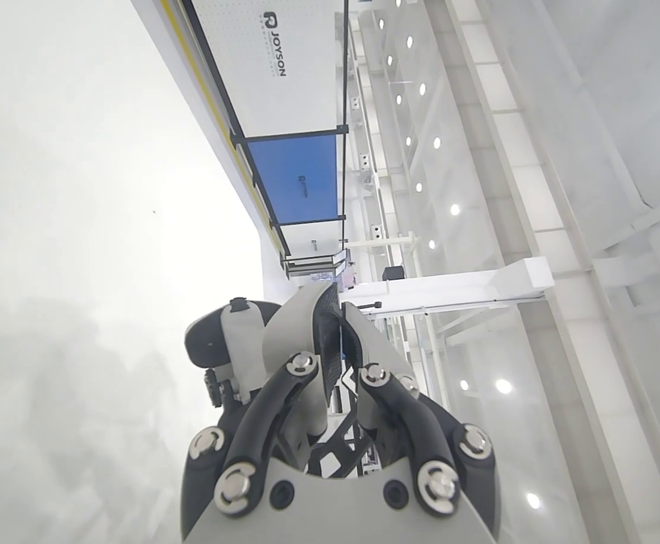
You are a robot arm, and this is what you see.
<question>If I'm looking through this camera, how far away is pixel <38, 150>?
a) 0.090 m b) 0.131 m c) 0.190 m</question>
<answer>c</answer>
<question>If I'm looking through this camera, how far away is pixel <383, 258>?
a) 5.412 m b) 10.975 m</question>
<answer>a</answer>
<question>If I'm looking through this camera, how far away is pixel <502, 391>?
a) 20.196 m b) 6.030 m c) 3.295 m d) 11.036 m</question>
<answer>c</answer>
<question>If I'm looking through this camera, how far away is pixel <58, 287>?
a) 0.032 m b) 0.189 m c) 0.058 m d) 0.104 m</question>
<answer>b</answer>
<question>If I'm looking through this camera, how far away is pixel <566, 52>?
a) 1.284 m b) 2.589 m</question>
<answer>b</answer>
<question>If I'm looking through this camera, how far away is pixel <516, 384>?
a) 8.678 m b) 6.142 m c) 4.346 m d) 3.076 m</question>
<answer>d</answer>
